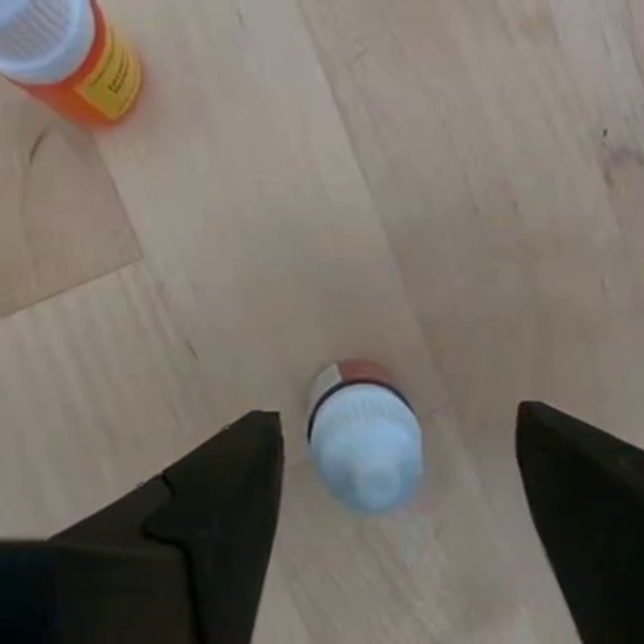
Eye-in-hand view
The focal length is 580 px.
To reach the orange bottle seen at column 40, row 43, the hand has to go left.
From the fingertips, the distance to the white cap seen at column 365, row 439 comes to 3 cm.
